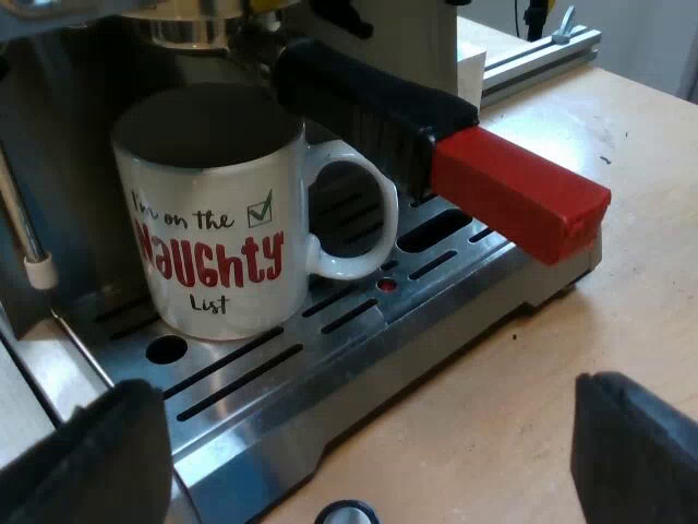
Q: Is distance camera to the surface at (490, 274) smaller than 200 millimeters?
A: no
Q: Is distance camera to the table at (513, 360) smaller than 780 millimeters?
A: yes
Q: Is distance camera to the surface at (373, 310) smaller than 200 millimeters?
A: no
